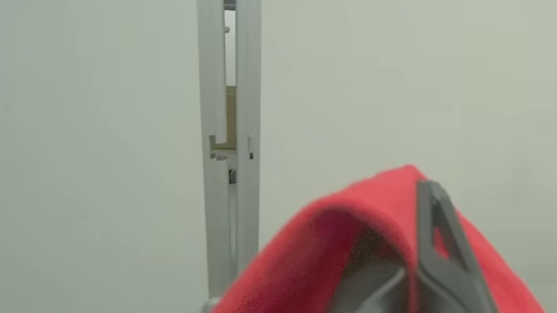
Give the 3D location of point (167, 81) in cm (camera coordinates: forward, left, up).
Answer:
(75.8, 15.2, 10.6)

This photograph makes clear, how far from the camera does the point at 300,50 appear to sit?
0.756 meters

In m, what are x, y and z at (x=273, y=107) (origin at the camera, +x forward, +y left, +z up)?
(0.776, 0.006, 0.072)

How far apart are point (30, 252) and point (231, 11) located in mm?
448

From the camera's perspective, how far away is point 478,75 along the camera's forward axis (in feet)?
2.566

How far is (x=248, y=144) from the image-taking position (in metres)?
0.789

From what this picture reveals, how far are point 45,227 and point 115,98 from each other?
8.35 inches

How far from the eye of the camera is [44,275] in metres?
0.816

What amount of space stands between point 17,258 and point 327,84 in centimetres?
50.7

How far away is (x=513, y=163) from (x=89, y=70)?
0.679m

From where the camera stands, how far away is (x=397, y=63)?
2.523 ft

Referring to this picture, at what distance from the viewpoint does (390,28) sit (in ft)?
2.474

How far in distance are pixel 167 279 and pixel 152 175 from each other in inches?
6.68

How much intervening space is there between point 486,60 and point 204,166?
0.478m

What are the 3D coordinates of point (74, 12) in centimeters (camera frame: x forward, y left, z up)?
(72.6, 26.1, 18.8)

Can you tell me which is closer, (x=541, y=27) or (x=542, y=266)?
(x=541, y=27)

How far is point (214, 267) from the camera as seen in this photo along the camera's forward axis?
33.06 inches

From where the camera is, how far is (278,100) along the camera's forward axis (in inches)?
30.47

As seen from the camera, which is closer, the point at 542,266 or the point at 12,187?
the point at 12,187

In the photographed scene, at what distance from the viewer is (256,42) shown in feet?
2.465
